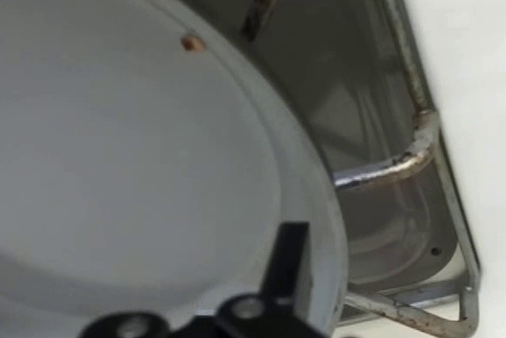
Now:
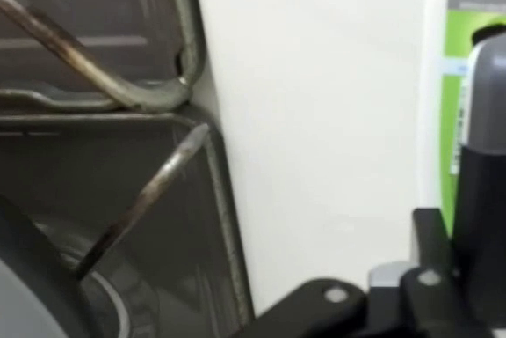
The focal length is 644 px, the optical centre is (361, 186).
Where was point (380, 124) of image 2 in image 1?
out of view
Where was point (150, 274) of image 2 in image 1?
[292, 79]
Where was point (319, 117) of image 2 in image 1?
out of view
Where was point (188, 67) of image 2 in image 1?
out of view
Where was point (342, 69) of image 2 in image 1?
out of view
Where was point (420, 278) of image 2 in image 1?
on the gripper
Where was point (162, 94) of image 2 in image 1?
out of view
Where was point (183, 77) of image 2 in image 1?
out of view
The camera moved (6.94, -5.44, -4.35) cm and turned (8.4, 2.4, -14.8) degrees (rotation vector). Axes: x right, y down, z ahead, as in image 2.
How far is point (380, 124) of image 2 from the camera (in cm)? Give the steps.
Match in image 1: out of view, so can't triangulate
Depth ≈ 24.2 cm
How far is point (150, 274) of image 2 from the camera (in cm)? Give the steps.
Match in image 1: (292, 79)
Lens distortion: small
Without the rotation = (292, 79) rotated by (-8.4, -2.4, 14.8) degrees = (283, 156)
Shift in x = 283 - 150 = 133 px
Pixels from centre = 283 - 361 = -78 px
Depth = (focal length * move right - pixels from centre * move ahead) / shift = (644 * 6.94 - (-78) * (-4.35)) / 133 = (4469.36 - 339.3) / 133 = 4130.06 / 133 = 31.1 cm
